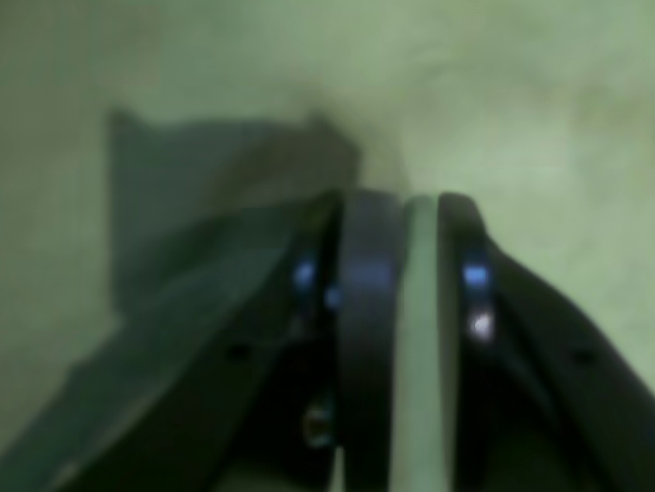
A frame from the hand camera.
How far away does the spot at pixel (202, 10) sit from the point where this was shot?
13.0 cm
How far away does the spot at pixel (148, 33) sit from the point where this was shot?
12.9 cm
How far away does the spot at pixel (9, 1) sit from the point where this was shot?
12.2 cm
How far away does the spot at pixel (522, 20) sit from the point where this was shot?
13.8 cm
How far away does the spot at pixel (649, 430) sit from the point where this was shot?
6.5 cm
